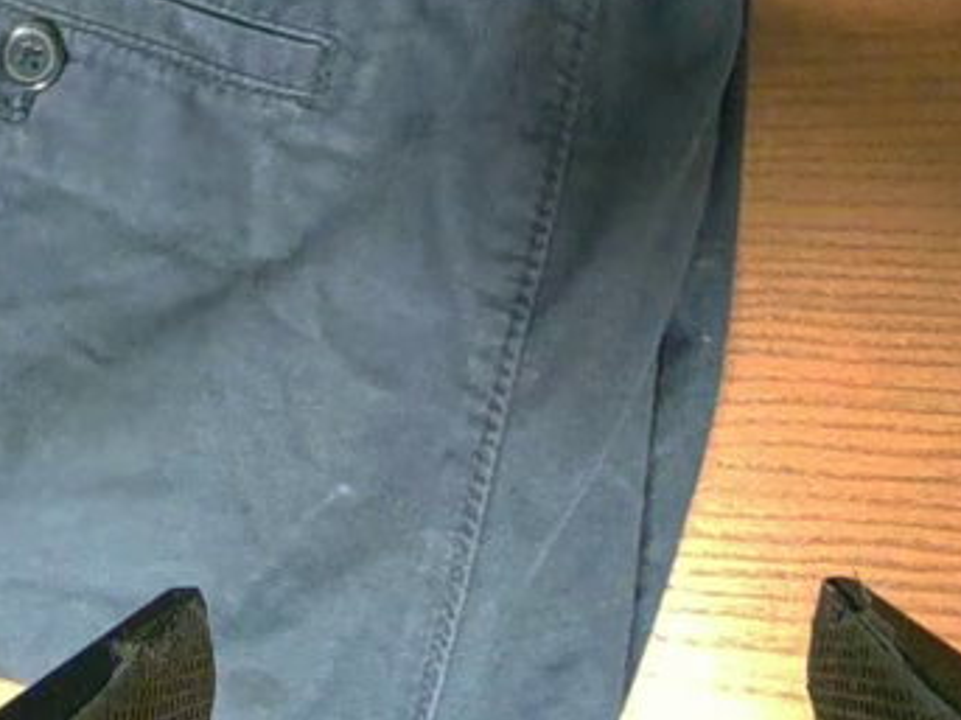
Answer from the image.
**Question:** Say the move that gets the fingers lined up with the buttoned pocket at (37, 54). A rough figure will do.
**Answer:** 12 centimeters left and 4 centimeters up

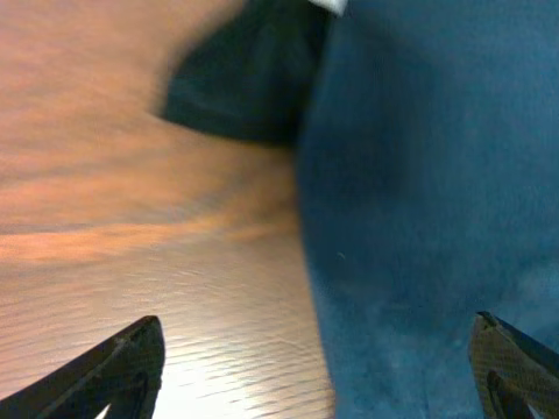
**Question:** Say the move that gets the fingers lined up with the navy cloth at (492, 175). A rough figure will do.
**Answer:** 9 centimeters right and 1 centimeter up

